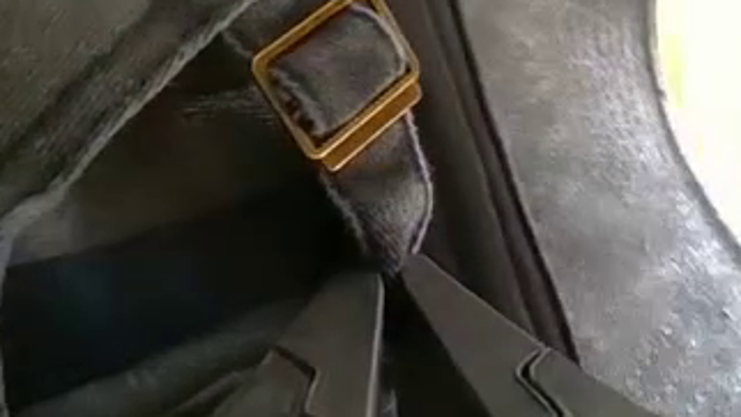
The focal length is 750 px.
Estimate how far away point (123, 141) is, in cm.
10.5
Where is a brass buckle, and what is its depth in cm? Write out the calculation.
Pixel: (332, 153)
Endpoints: (283, 121), (401, 36)
Size in pixels = √((401 - 283)² + (121 - 36)²) = 145 px
True size ≈ 2.1 cm
Depth = focal length · true size / size in pixels = 750 · 2.1 / 145 = 10.9 cm
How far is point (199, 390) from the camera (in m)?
0.10
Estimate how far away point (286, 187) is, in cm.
11.2
